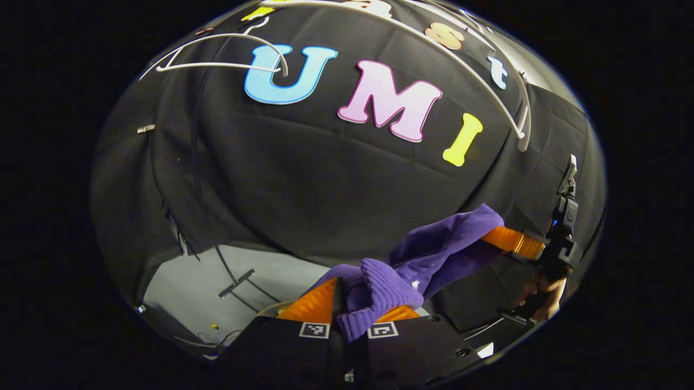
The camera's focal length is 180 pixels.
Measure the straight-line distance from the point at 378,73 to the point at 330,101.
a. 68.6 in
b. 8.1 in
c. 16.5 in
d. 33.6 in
b
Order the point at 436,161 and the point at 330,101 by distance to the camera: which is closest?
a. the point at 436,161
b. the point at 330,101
b
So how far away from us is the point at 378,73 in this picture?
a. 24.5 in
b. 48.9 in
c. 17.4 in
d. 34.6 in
c
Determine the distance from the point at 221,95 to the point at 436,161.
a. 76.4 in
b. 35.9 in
b
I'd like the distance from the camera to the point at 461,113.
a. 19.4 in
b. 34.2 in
a
